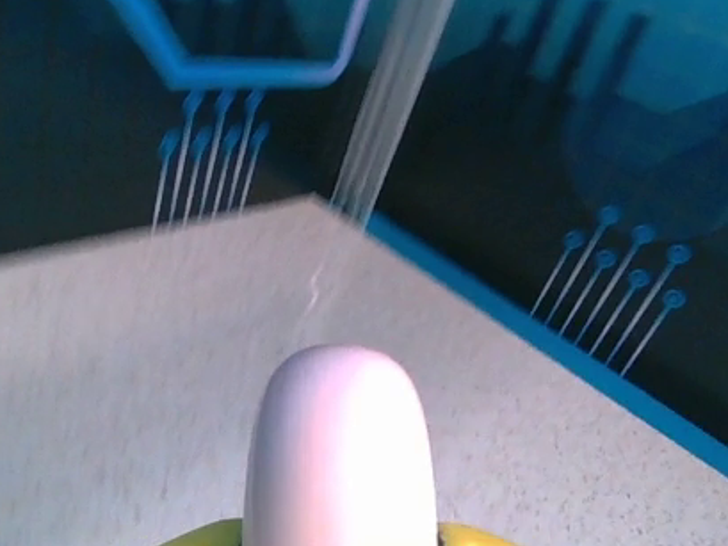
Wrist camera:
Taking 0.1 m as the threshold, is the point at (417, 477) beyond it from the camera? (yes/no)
No.
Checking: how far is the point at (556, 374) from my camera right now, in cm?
65.2
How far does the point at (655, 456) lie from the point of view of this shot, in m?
0.592
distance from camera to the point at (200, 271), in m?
0.604
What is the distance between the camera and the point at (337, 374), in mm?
75
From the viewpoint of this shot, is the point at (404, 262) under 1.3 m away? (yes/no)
Yes.
